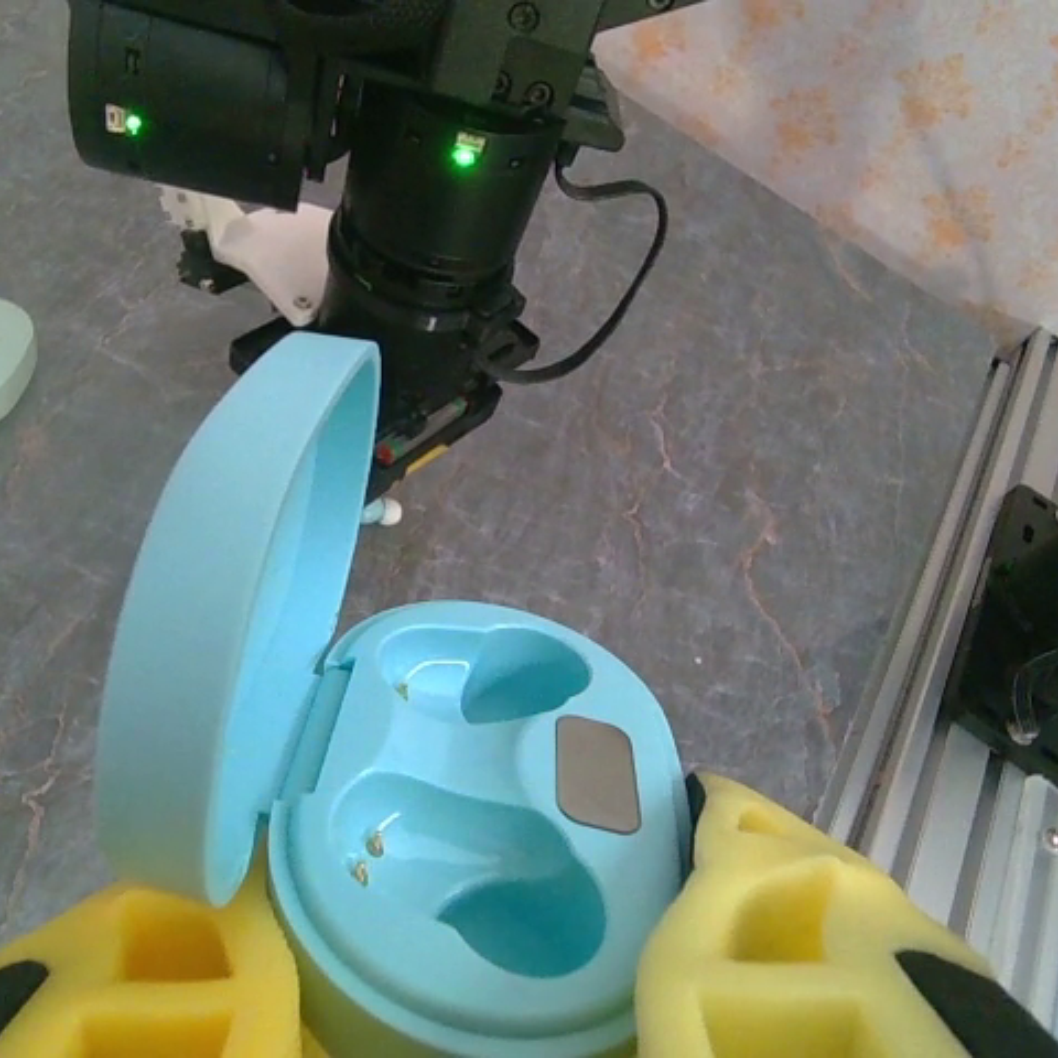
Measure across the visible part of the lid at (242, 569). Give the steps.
True size: about 4.9 cm
Edges: (146, 885), (315, 335)
Size in the image = sqrt((315 - 146)^2 + (885 - 335)^2) = 575 px
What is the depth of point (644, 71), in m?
0.731
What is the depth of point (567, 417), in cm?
46.5
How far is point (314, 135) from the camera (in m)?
0.224
